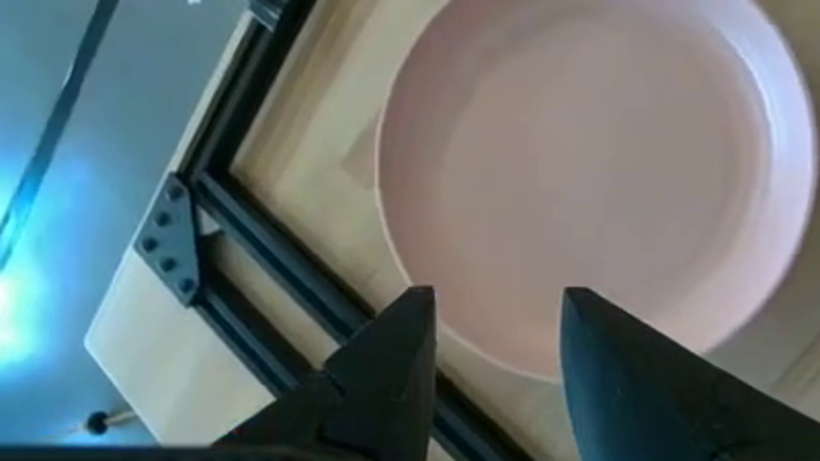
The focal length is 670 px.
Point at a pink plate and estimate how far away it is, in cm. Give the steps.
Position in the image: (597, 132)
Endpoints: (380, 192), (811, 115)
Apparent size = √((811 − 380)² + (192 − 115)²) = 438 px
Real size ≈ 19.6 cm
Depth = focal length × real size ÷ apparent size = 670 × 19.6 ÷ 438 = 30.0 cm
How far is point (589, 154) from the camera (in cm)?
31.5
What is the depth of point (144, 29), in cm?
174.3
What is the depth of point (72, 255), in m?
1.914
